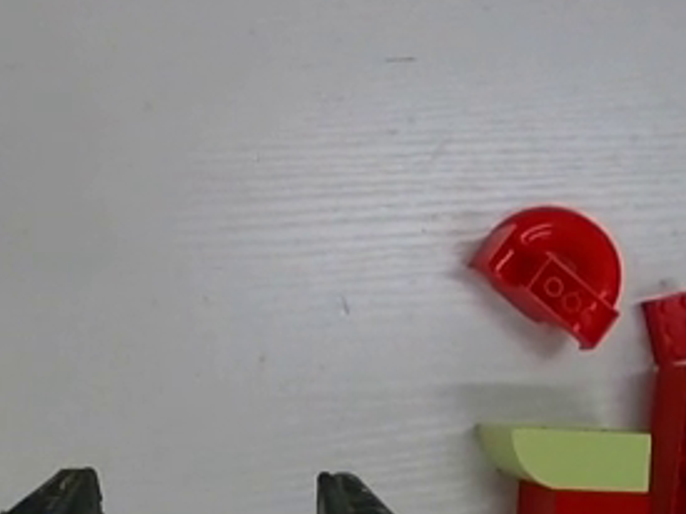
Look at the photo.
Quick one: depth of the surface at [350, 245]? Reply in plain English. The camera's distance to the surface at [350, 245] comes out to 34.2 centimeters.
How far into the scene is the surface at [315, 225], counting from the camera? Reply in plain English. Measured from the camera, the surface at [315, 225] is 34.0 centimeters away.
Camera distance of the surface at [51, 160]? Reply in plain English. The depth of the surface at [51, 160] is 32.4 centimeters.
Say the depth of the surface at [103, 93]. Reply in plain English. The estimated depth of the surface at [103, 93] from the camera is 33.1 centimeters.
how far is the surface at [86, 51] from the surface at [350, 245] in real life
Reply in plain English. A straight line from the surface at [350, 245] to the surface at [86, 51] would be 11.1 centimeters long.
